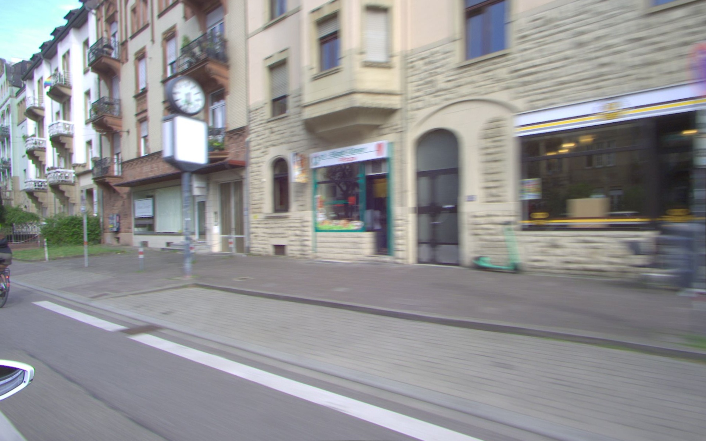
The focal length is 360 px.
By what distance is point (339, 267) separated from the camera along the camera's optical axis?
10382 mm

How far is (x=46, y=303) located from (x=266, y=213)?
744 centimetres

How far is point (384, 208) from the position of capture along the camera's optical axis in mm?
18202

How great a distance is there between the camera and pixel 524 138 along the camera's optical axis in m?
8.35

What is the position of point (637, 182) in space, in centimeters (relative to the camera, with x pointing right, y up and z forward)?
(897, 134, 1139)

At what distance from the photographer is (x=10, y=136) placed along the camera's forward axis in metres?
41.6

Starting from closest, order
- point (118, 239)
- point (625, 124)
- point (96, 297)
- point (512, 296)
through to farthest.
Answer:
point (512, 296)
point (625, 124)
point (96, 297)
point (118, 239)

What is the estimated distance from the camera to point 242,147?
15063 millimetres

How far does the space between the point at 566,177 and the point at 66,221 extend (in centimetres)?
2728

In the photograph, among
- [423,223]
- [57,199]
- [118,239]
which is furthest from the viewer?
[57,199]

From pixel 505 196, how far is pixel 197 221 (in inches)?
599

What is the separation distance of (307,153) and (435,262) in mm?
5785

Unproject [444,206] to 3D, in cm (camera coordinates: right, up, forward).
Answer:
(247, 55, 984)

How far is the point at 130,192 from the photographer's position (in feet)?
72.6

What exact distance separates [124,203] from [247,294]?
64.1ft

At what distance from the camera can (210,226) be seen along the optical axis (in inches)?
653

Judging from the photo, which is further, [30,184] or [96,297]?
[30,184]

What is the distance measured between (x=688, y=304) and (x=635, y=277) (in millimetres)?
1702

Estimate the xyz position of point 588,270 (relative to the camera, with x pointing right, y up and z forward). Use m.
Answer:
(4.96, -0.87, 7.60)

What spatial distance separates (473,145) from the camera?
9.14 m

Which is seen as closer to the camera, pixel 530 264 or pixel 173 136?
pixel 530 264

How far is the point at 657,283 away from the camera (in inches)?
244
